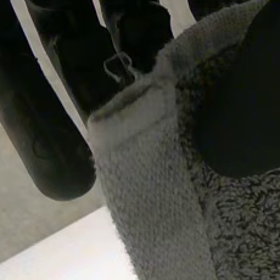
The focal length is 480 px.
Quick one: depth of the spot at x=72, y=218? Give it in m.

Its depth is about 0.735 meters.

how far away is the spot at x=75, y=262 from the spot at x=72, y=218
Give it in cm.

Approximately 11.0 centimeters.

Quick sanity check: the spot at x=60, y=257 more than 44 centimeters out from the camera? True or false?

True.

